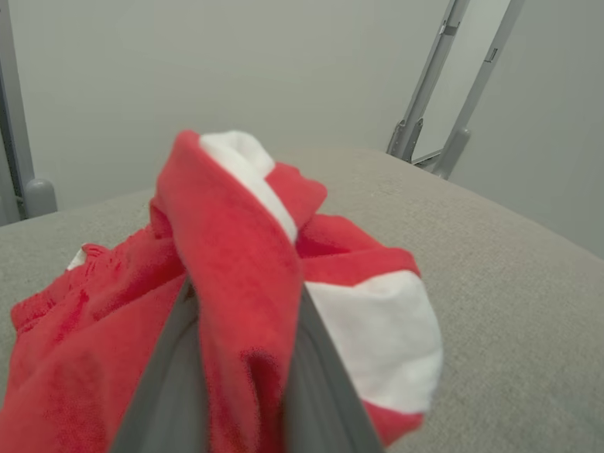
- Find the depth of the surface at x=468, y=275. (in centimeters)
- 33.0 cm
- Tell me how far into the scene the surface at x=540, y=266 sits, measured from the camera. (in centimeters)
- 37.3 cm
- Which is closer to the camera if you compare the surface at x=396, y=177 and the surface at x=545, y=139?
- The surface at x=396, y=177
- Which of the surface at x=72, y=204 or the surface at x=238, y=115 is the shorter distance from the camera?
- The surface at x=72, y=204
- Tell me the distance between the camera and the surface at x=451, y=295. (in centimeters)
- 30.1 cm
